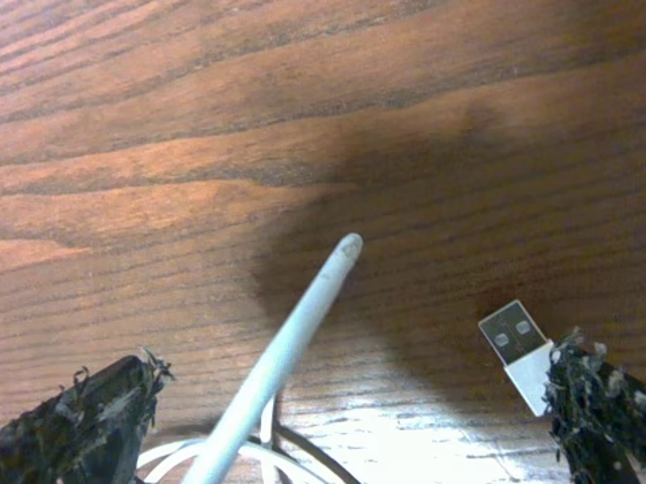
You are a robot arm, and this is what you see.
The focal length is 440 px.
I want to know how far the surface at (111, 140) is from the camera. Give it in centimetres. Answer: Close to 16.0cm.
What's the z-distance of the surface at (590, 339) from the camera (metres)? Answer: It's about 0.104m away.
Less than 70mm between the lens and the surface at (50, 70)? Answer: No.
